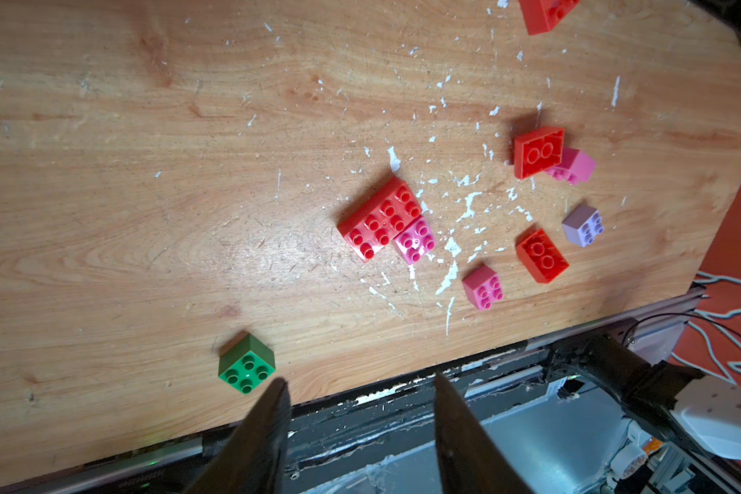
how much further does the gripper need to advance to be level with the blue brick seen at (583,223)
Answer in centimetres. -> 22.6 centimetres
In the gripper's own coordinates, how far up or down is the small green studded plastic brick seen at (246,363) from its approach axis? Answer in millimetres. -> 103 millimetres down
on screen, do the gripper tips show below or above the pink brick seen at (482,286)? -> below
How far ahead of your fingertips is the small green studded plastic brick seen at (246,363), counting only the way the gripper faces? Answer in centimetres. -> 9.5 centimetres
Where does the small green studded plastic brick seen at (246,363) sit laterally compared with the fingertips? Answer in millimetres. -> 86 millimetres to the left
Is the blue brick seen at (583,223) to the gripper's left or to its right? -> right
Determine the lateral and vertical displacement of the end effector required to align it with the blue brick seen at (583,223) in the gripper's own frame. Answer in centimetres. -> 25.1 centimetres to the right, 5.4 centimetres down
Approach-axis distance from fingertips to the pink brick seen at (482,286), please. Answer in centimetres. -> 17.6 centimetres
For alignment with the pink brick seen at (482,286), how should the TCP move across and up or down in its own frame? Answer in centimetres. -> 12.9 centimetres to the right, 9.6 centimetres down
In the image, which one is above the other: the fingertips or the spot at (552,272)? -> the spot at (552,272)
